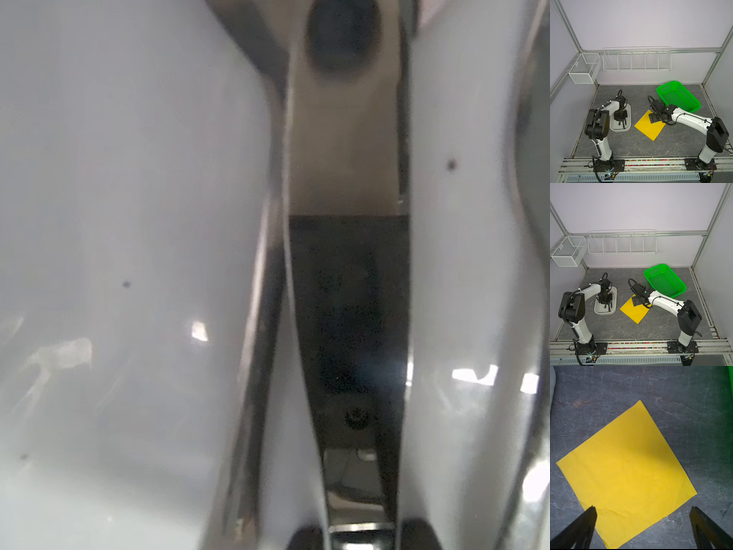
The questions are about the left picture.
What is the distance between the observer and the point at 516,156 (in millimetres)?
61

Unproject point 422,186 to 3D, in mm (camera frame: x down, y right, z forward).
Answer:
(-11, 20, 65)

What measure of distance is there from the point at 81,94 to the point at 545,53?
0.188 ft

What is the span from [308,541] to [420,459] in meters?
0.025

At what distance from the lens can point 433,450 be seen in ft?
0.270

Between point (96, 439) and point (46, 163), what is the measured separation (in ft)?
0.146

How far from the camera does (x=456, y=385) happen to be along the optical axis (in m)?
0.076

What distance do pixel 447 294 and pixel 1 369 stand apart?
7.0cm

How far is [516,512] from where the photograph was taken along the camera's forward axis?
0.086m

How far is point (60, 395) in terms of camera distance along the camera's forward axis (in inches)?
3.42

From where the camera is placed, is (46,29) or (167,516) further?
(167,516)

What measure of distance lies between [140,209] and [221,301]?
16 mm

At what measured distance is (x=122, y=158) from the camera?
0.068 metres

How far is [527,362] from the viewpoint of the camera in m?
0.073

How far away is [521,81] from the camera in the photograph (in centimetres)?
5.8

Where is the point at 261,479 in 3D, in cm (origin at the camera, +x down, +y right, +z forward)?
(3.3, -0.2, 8.8)

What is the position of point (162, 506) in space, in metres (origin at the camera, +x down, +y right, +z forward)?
(0.040, -0.019, 0.095)

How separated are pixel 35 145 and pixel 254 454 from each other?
0.179 ft

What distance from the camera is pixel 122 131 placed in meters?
0.067

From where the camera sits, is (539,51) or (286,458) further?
(286,458)

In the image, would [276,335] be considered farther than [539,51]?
Yes
